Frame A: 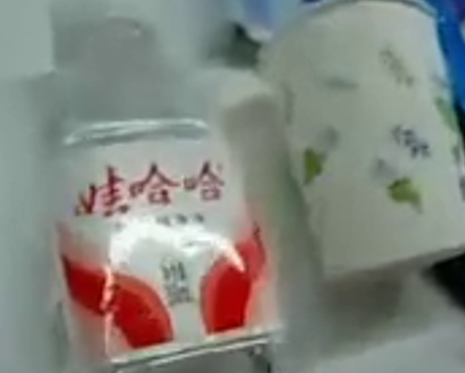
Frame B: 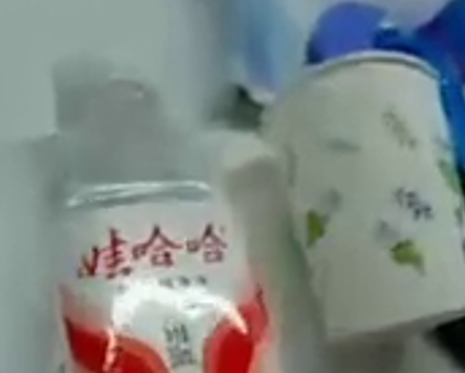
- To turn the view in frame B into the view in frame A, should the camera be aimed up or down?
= down
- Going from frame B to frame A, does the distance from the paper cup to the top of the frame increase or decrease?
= decrease
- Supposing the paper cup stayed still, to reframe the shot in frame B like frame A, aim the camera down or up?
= down
